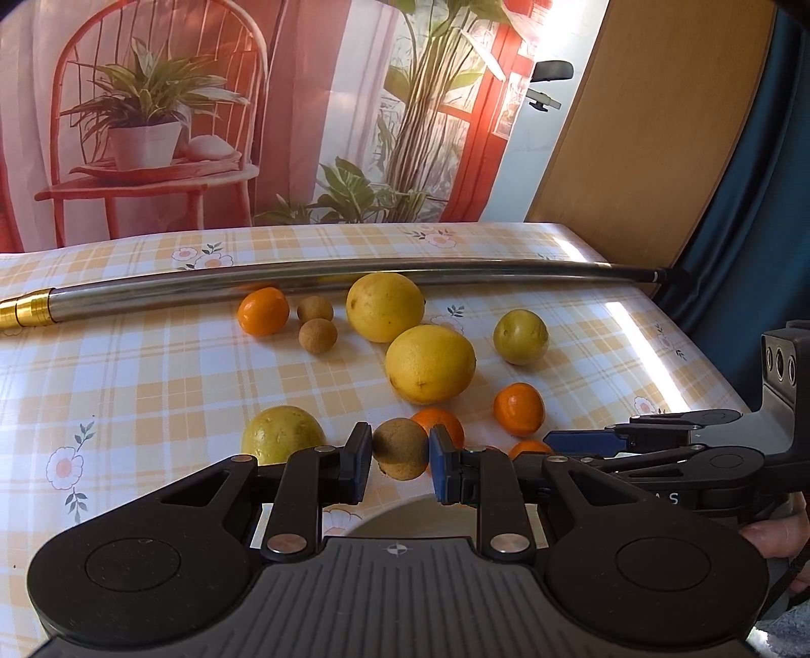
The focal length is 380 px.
(1) Would placing the small brown fruit at <319, 334> require less free space than placing the round yellow-green fruit at <429, 362>?
Options: no | yes
Solution: yes
(2) When resizing the outline of the small brown fruit at <319, 334> to match the round yellow-green fruit at <429, 362>, would a scale factor below 1 be an error?
Options: no | yes
Solution: yes
